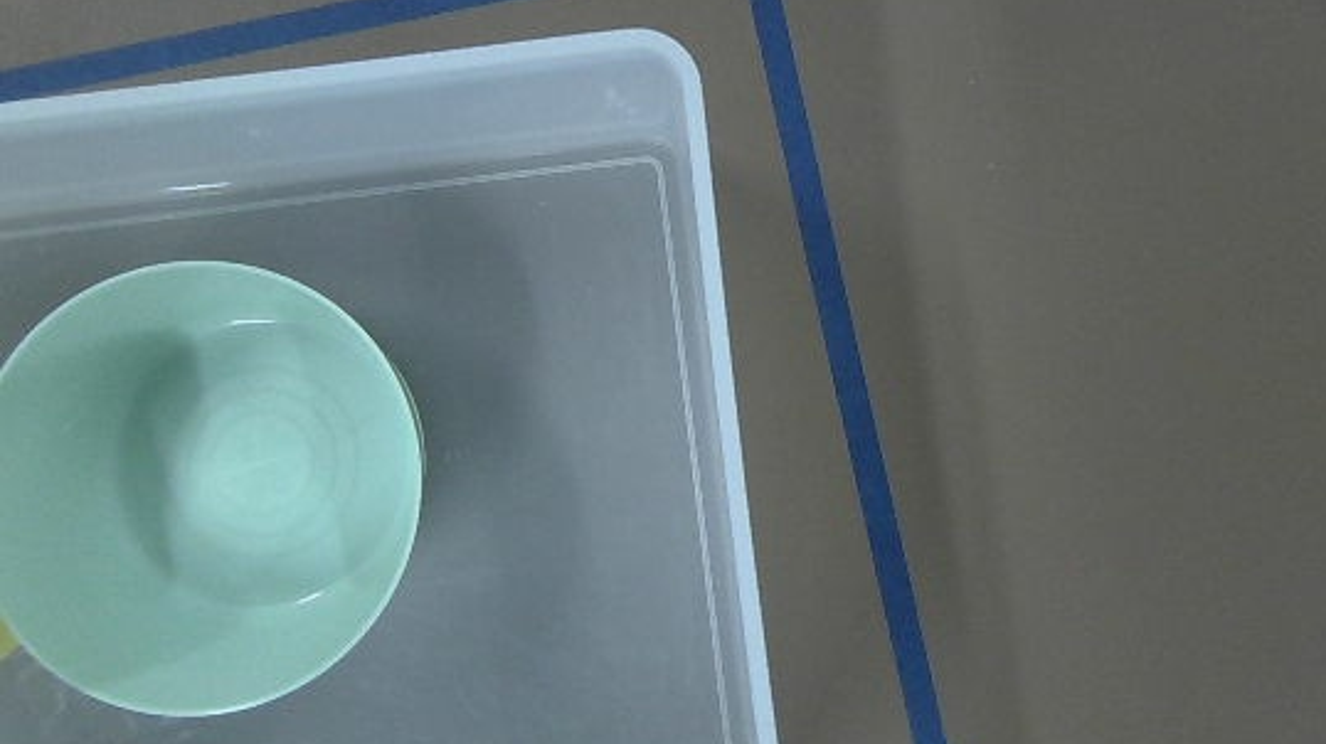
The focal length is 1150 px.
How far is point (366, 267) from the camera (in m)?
0.353
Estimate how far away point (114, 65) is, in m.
0.355
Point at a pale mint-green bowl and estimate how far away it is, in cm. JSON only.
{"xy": [210, 442], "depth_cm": 34.5}
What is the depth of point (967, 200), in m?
0.363
